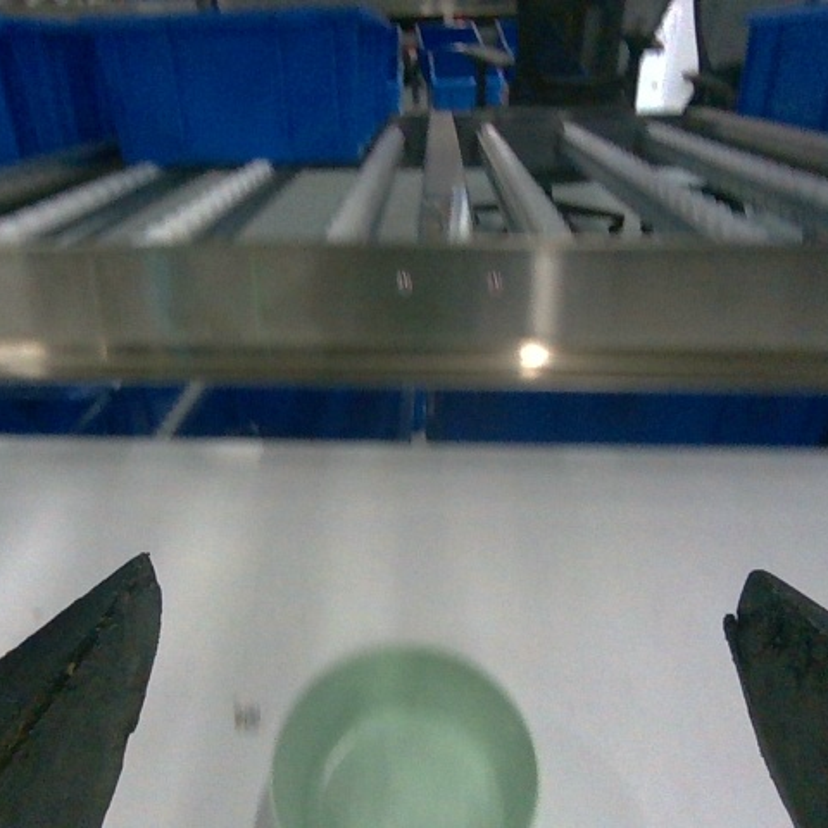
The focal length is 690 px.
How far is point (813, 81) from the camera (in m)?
1.014
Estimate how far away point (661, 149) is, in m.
1.108
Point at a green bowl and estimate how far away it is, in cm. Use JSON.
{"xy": [404, 744], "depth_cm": 35.3}
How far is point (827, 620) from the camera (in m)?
0.087
